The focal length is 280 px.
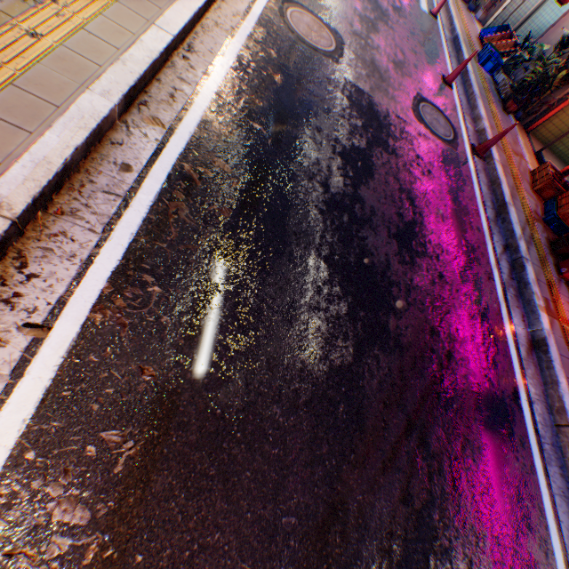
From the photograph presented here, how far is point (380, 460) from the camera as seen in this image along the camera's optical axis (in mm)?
2547

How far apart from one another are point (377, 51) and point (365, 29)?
708mm

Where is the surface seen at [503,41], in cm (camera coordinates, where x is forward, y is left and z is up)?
(1054, -812, 901)

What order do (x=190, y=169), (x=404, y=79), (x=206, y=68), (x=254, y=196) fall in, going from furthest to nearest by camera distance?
1. (x=404, y=79)
2. (x=206, y=68)
3. (x=254, y=196)
4. (x=190, y=169)

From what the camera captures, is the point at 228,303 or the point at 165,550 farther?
the point at 228,303

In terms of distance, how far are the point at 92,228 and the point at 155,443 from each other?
64.4 inches

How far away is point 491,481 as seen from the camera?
303 centimetres

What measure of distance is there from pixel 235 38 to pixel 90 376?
470 centimetres

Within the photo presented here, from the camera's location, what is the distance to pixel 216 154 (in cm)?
307

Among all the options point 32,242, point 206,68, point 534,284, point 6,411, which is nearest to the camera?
point 6,411

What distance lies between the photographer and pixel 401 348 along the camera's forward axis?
3189 mm

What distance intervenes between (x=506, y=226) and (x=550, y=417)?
3.46 m

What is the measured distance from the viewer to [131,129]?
2.69m

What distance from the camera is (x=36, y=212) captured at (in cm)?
199

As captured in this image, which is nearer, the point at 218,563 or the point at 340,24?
the point at 218,563

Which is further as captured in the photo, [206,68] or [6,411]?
[206,68]

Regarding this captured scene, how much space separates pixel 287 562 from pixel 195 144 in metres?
3.66

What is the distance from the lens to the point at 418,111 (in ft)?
20.0

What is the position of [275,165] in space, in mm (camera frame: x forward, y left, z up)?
(3418, 112, 1426)

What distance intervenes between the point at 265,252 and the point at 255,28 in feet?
13.1

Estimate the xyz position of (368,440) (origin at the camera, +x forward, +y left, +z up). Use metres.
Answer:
(2.57, -0.76, -1.41)

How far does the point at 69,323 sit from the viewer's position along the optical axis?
1.91 metres

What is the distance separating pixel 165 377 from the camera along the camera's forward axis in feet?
6.70
